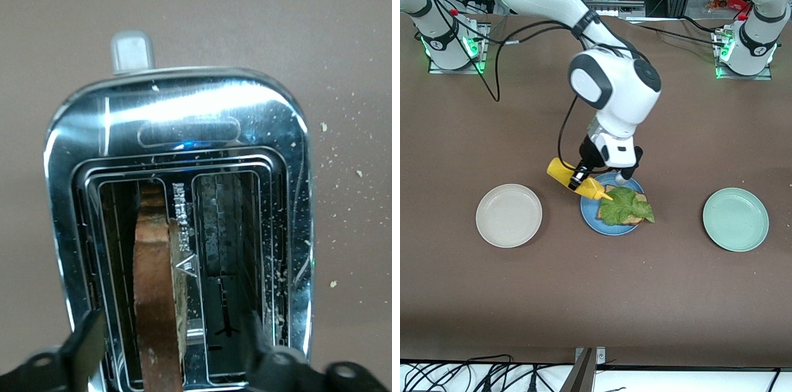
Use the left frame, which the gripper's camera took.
- What is the true 3D distance from pixel <34, 234> to the toast slice @ <155, 273> (cm)? Return JSON.
- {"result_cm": 27.7}
- What's the z-distance of the toast slice @ <155, 273> from the camera (cm)? Return JSON.
- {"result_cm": 15.6}
- I'd like the distance from the camera to pixel <94, 121>. In cm, please. Return JSON.
- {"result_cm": 17.0}
- What depth does the camera see pixel <356, 209> at (cm)? Return JSON.
- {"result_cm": 37.7}
- Work out how far pixel <323, 90> is from the camera's viewpoint. In cm, please. Return JSON.
- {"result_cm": 34.6}
